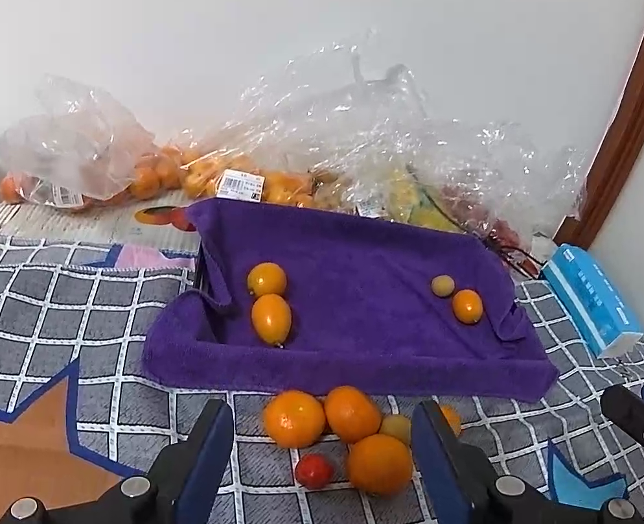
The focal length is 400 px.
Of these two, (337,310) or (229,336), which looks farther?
(337,310)

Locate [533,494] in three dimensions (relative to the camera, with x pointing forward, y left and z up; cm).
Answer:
(6.4, -4.4, -4.7)

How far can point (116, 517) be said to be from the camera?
0.057 m

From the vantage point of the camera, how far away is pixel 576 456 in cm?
28.2

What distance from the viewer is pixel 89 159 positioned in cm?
31.0

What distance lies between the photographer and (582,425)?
0.304 meters

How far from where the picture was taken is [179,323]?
10.58 inches

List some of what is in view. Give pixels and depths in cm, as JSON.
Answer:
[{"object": "blue tissue pack", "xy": [592, 305], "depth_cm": 42.0}, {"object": "purple towel", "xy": [368, 311], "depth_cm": 37.6}, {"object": "small red tomato", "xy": [315, 470], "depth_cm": 22.2}]

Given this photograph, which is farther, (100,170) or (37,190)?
(37,190)

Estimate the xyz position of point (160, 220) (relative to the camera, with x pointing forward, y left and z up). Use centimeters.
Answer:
(42.1, 18.0, 5.0)

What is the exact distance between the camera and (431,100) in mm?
537

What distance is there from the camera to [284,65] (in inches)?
16.59

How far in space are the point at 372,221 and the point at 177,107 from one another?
29.8 cm

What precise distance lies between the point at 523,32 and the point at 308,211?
1.443 feet

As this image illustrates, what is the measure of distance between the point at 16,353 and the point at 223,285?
190mm

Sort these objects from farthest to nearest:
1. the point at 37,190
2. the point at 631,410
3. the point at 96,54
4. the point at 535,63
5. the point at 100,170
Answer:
1. the point at 535,63
2. the point at 96,54
3. the point at 37,190
4. the point at 100,170
5. the point at 631,410

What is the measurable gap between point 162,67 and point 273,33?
147mm

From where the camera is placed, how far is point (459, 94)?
1.757 ft
